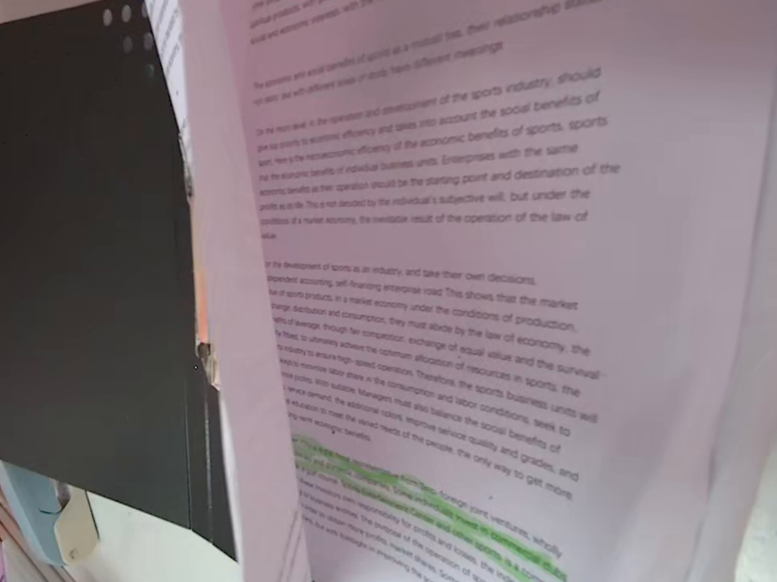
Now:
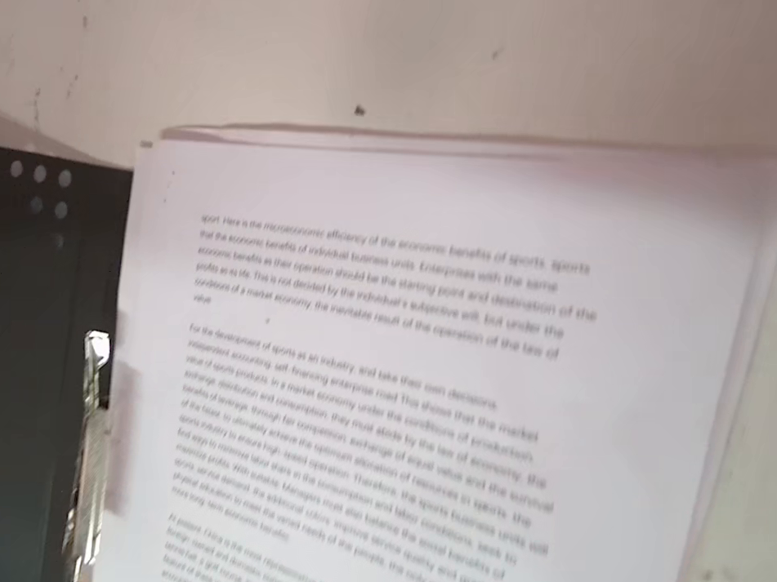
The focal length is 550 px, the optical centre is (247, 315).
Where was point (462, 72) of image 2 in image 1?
out of view
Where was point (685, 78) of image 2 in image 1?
out of view
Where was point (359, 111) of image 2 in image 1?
out of view
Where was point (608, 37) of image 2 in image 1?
out of view
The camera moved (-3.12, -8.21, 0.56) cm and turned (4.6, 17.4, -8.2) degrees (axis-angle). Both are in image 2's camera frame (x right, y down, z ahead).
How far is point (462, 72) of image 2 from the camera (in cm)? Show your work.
In image 1: out of view, so can't triangulate
Depth ≈ 18.8 cm
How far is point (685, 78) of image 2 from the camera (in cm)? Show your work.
In image 1: out of view, so can't triangulate
Depth ≈ 15.7 cm
